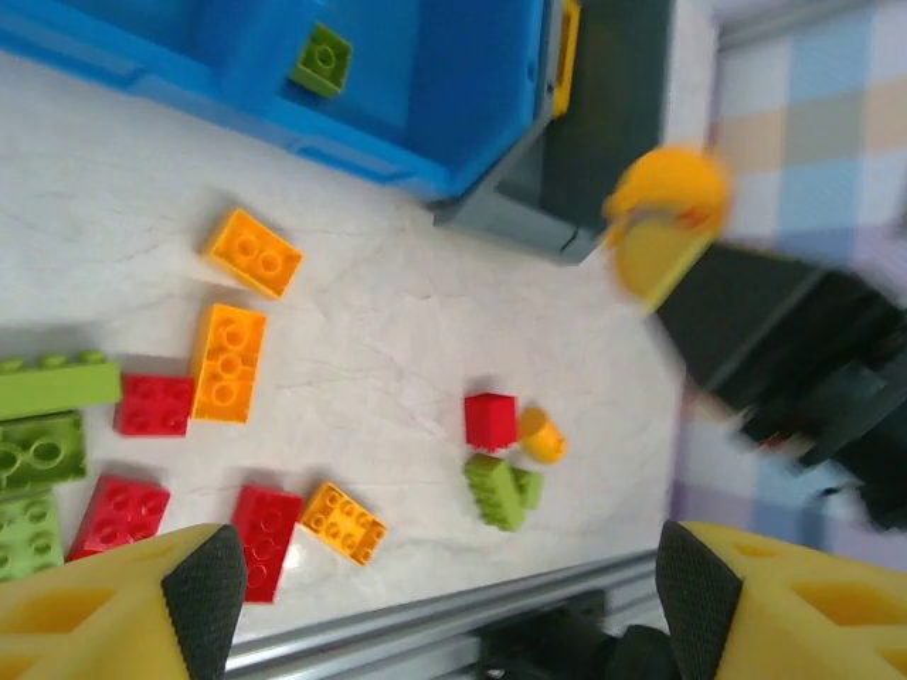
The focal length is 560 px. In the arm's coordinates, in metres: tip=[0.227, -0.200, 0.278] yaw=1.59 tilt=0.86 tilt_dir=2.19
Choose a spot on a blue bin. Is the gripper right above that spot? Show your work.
Blue bin: pixel (435, 99)
Spot straight below the gripper: (94, 408)
Error right in the image ≈ 0.195 m
Error up in the image ≈ 0.198 m
Image right, in the arm's axes = (cos(yaw), sin(yaw)) = (cos(1.59), sin(1.59)) = (-0.019, 1.000)
Image up, in the arm's axes = (-sin(yaw), cos(yaw)) = (-1.000, -0.019)
Move = error right * image right + error up * image up = 0.195 * (-0.019, 1.000) + 0.198 * (-1.000, -0.019) = (-0.202, 0.191) m
Target = tip + move = (0.227, -0.200) + (-0.202, 0.191) = (0.025, -0.009) m
Length of the move = sqrt((-0.202)^2 + 0.191^2) = 0.278 m
Lined up (within 0.02 m)? 0.278 >= 0.02, so no
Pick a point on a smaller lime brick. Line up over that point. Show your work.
Smaller lime brick: pixel (489, 475)
Spot straight below the gripper: (94, 408)
Error right in the image ≈ 0.265 m
Error up in the image ≈ -0.074 m
Image right, in the arm's axes = (cos(yaw), sin(yaw)) = (cos(1.59), sin(1.59)) = (-0.019, 1.000)
Image up, in the arm's axes = (-sin(yaw), cos(yaw)) = (-1.000, -0.019)
Move = error right * image right + error up * image up = 0.265 * (-0.019, 1.000) + (-0.074) * (-1.000, -0.019) = (0.069, 0.266) m
Target = tip + move = (0.227, -0.200) + (0.069, 0.266) = (0.296, 0.066) m
Length of the move = sqrt(0.069^2 + 0.266^2) = 0.275 m
Already lined up (within 0.02 m)? 0.275 >= 0.02, so no
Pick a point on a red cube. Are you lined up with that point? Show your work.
Red cube: pixel (489, 411)
Spot straight below the gripper: (94, 408)
Error right in the image ≈ 0.263 m
Error up in the image ≈ -0.023 m
Image right, in the arm's axes = (cos(yaw), sin(yaw)) = (cos(1.59), sin(1.59)) = (-0.019, 1.000)
Image up, in the arm's axes = (-sin(yaw), cos(yaw)) = (-1.000, -0.019)
Move = error right * image right + error up * image up = 0.263 * (-0.019, 1.000) + (-0.023) * (-1.000, -0.019) = (0.018, 0.263) m
Target = tip + move = (0.227, -0.200) + (0.018, 0.263) = (0.245, 0.063) m
Length of the move = sqrt(0.018^2 + 0.263^2) = 0.264 m
Lined up (within 0.02 m)? 0.264 >= 0.02, so no
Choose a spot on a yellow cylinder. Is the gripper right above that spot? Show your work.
Yellow cylinder: pixel (543, 439)
Spot straight below the gripper: (94, 408)
Error right in the image ≈ 0.334 m
Error up in the image ≈ -0.055 m
Image right, in the arm's axes = (cos(yaw), sin(yaw)) = (cos(1.59), sin(1.59)) = (-0.019, 1.000)
Image up, in the arm's axes = (-sin(yaw), cos(yaw)) = (-1.000, -0.019)
Move = error right * image right + error up * image up = 0.334 * (-0.019, 1.000) + (-0.055) * (-1.000, -0.019) = (0.049, 0.335) m
Target = tip + move = (0.227, -0.200) + (0.049, 0.335) = (0.276, 0.135) m
Length of the move = sqrt(0.049^2 + 0.335^2) = 0.339 m
Lined up (within 0.02 m)? 0.339 >= 0.02, so no
